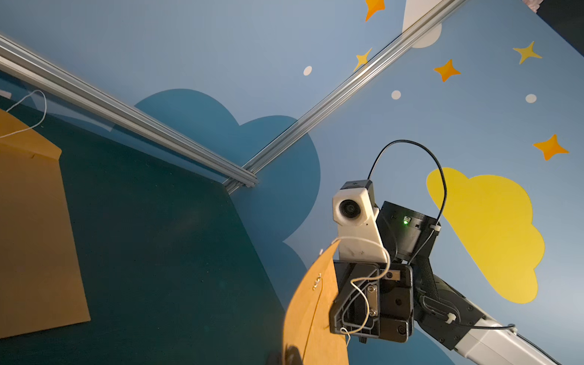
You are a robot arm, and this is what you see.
[request] How far is the spot at pixel 424,126 located from the spot at pixel 267,209 (meters)?
[reply] 0.500 meters
[request] How far is the spot at pixel 43,304 located from the spot at pixel 43,297 (meters)?
[reply] 0.008 meters
[request] How far is the spot at pixel 187,271 located from the spot at pixel 260,123 (meters)?
[reply] 0.422 meters
[request] How far away from the viewer does the spot at pixel 267,209 sit (meters)?
[reply] 0.804 meters
[request] Identify the one closer to the camera: the spot at pixel 43,297 or the spot at pixel 187,271.
[reply] the spot at pixel 43,297
[request] What's the camera depth reading for the spot at pixel 424,126 (meters)?
[reply] 0.710 meters
[request] Camera distance of the spot at pixel 387,262 (meters)?
[reply] 0.247 meters
